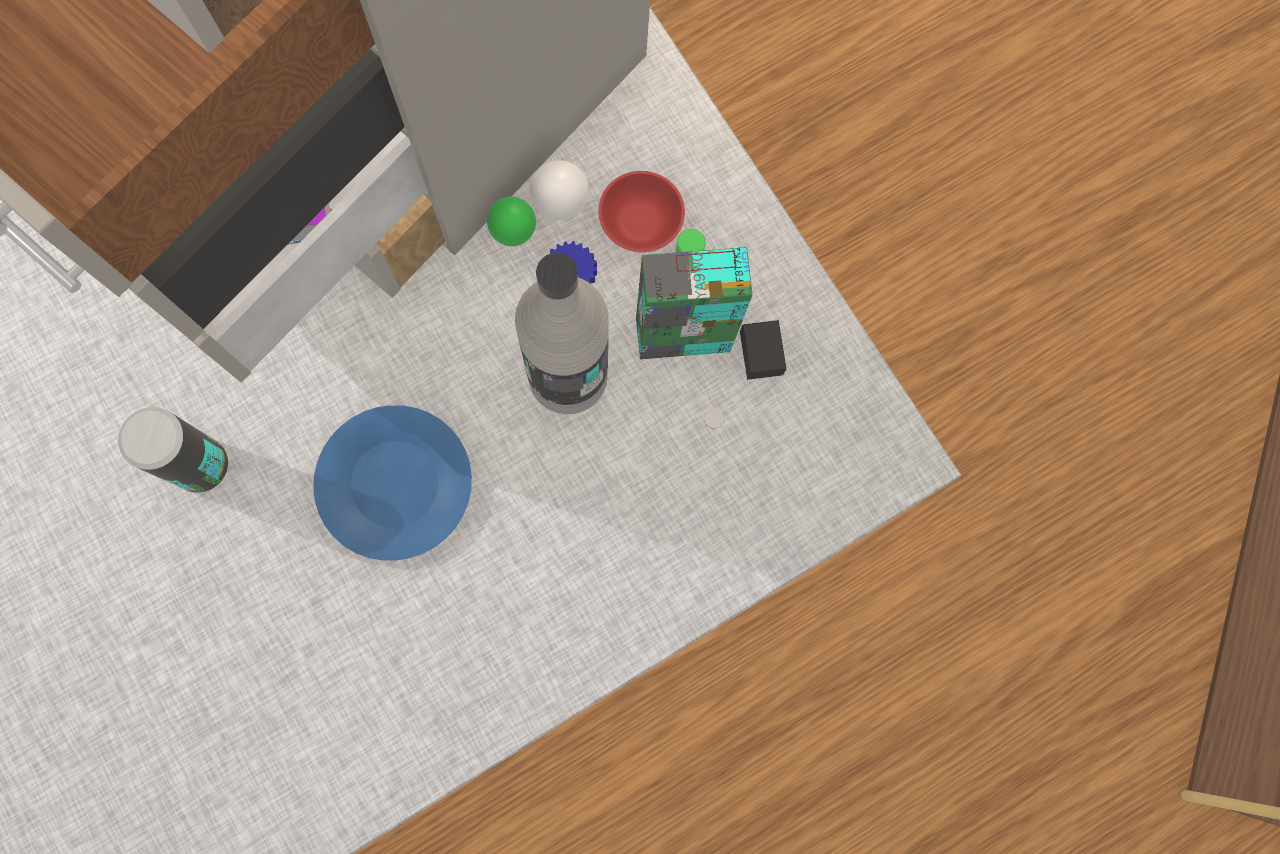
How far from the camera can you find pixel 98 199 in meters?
0.686

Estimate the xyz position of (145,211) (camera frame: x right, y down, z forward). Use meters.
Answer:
(-0.298, -0.130, 0.730)

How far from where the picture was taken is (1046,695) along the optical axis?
1.919m

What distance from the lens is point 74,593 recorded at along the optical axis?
1106 millimetres

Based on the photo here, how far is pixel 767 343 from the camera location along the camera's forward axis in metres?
1.148

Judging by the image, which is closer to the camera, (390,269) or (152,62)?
(152,62)

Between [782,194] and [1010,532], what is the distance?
68.3cm

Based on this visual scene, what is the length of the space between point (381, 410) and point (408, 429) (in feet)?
0.101

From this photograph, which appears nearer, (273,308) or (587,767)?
(273,308)

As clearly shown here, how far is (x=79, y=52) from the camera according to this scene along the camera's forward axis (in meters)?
0.801

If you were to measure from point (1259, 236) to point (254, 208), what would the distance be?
6.048 feet

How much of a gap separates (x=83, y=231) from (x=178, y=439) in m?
0.340

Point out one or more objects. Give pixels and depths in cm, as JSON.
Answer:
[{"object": "can", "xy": [172, 450], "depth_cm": 100.1}, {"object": "ball", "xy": [511, 221], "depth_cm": 114.4}]

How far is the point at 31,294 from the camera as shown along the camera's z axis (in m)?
1.162

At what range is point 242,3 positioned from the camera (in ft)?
2.189

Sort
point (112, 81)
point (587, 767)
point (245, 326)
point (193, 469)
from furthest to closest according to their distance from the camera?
point (587, 767), point (193, 469), point (245, 326), point (112, 81)

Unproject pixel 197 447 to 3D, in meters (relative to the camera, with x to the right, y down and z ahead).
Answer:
(-0.382, 0.018, 1.044)

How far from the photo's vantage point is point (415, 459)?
113.7 centimetres
